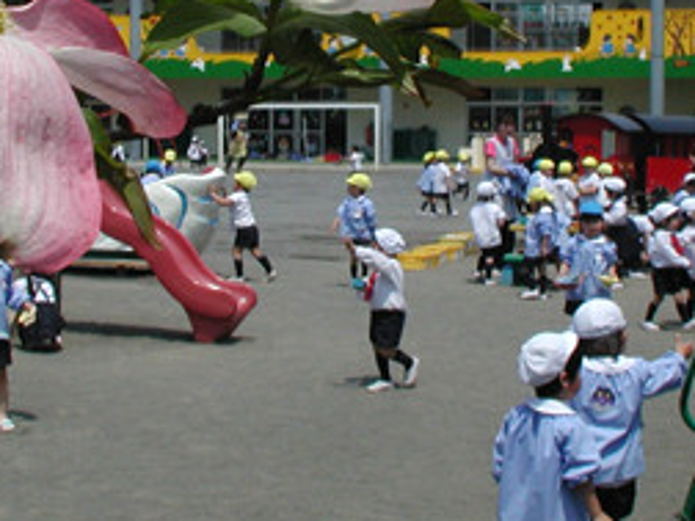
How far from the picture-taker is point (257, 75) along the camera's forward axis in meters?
1.27

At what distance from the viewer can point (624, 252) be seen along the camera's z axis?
18125mm

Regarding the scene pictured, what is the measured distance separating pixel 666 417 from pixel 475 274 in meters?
8.58

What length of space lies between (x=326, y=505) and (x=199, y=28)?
669 centimetres

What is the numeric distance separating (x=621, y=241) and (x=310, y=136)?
98.4 feet

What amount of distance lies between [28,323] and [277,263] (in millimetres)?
7456

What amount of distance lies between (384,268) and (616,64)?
3293 cm

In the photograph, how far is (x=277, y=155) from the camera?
157ft

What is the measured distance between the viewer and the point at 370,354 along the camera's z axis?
1243 cm

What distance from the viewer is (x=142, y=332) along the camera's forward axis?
13.5 meters

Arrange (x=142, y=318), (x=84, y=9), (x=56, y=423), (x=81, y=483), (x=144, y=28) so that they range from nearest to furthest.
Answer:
(x=84, y=9) → (x=144, y=28) → (x=81, y=483) → (x=56, y=423) → (x=142, y=318)

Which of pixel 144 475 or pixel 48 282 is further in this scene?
pixel 48 282

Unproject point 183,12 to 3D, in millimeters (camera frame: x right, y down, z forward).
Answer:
(-121, -182, 1137)

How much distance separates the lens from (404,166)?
45.5 metres

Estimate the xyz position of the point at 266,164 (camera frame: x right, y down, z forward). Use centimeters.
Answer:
(-239, -284, 4557)

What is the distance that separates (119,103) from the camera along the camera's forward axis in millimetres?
1014

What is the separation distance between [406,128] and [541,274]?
31879 millimetres

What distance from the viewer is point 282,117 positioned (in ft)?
160

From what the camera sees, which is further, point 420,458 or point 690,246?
point 690,246

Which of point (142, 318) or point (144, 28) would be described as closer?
point (144, 28)

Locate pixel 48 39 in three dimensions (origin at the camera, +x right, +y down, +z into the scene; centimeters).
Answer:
(-19, -14, 101)

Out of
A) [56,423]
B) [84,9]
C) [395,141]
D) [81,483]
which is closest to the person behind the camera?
[84,9]

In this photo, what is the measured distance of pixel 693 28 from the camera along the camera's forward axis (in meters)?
42.2
